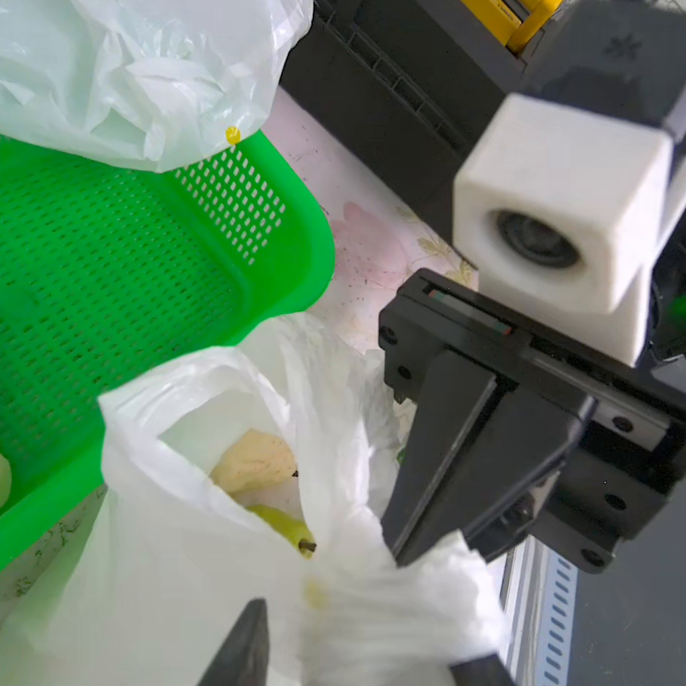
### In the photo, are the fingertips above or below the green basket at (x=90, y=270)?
below

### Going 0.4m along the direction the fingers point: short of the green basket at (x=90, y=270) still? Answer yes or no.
no

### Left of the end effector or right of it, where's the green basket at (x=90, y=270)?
left

